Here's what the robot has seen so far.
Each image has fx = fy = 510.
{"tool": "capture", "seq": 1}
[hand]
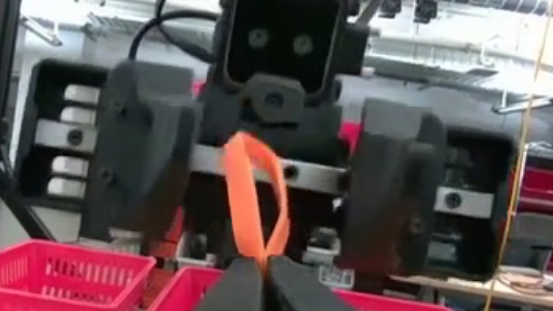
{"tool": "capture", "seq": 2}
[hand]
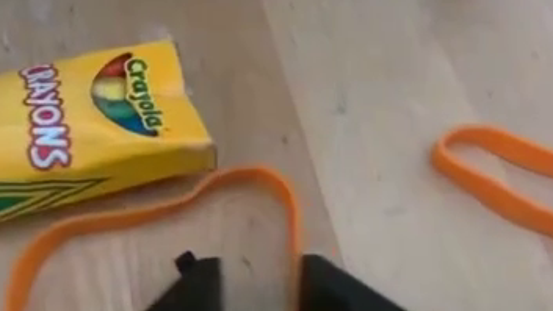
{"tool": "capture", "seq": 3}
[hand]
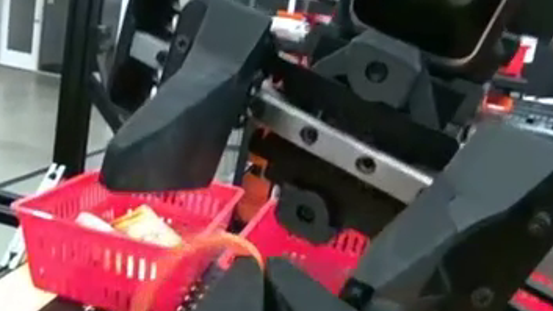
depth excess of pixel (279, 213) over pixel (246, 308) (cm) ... 11.4
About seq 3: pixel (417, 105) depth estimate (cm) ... 16.5
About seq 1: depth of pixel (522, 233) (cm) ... 319.8
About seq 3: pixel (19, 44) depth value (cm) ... 482.0
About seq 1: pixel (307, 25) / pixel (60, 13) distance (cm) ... 510.6
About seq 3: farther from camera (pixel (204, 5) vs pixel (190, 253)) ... pixel (190, 253)
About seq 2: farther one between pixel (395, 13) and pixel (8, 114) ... pixel (395, 13)
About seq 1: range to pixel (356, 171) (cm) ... 17.3
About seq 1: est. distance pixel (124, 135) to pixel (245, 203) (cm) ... 7.5
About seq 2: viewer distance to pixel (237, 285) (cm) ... 10.2
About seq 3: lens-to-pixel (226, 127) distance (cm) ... 16.0
